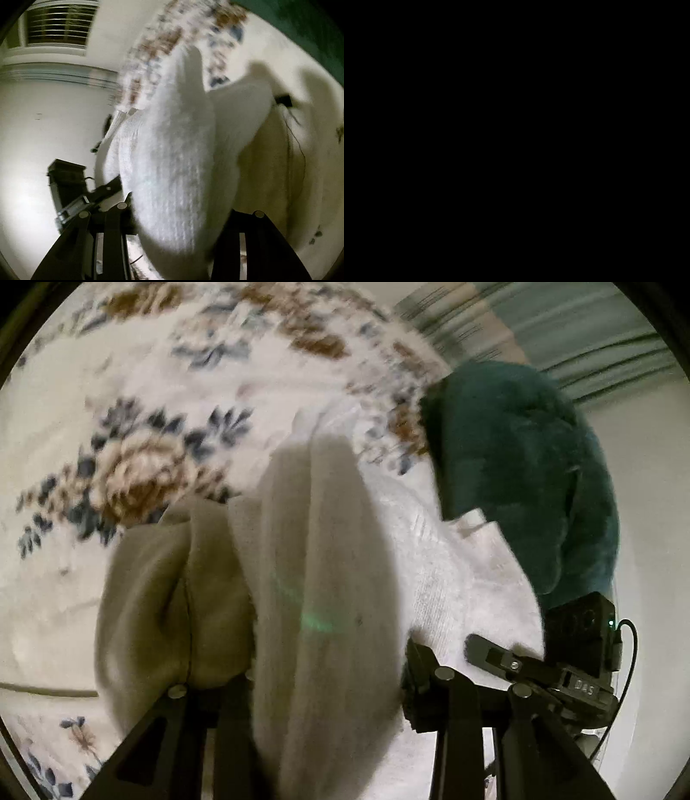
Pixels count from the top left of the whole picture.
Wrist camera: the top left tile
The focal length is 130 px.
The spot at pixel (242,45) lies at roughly 3.6 in from the camera.
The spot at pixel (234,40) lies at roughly 3.9 in from the camera.
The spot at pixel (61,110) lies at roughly 52.8 in from the camera.
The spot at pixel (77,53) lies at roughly 33.5 in from the camera.
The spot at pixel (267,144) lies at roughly 3.5 in from the camera.
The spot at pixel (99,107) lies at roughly 68.6 in from the camera.
